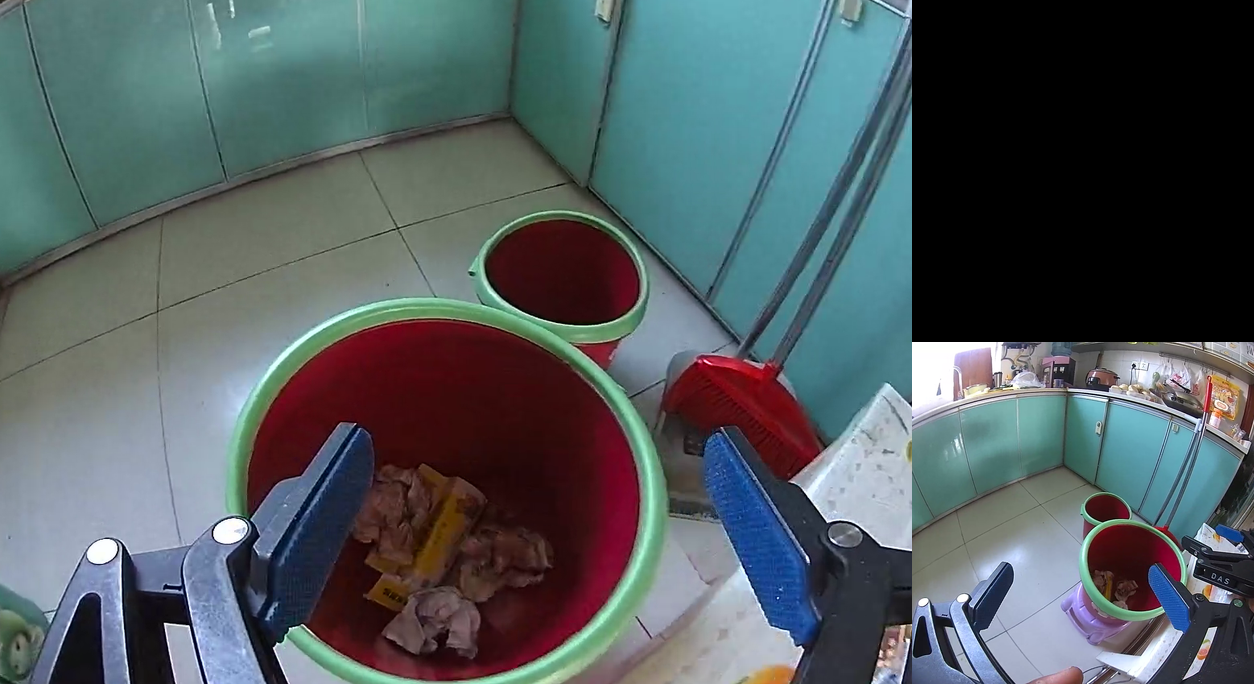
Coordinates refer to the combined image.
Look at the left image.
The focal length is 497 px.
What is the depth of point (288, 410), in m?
0.277
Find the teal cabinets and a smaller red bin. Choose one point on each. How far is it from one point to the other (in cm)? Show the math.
Teal cabinets: pixel (732, 91), depth ≈ 72.9 cm
Smaller red bin: pixel (563, 277), depth ≈ 82.7 cm
Gap in the image plane ≈ 41.7 cm
Depth gap = 82.7 − 72.9 = 9.8 cm
Total distance = √(gap in the image plane² + depth gap²) = √(41.7² + 9.8²) = 42.8 cm
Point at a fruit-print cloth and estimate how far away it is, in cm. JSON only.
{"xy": [893, 478], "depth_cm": 28.4}
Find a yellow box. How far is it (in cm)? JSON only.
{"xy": [442, 535], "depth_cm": 40.9}
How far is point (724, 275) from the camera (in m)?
0.893
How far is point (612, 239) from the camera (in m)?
0.749
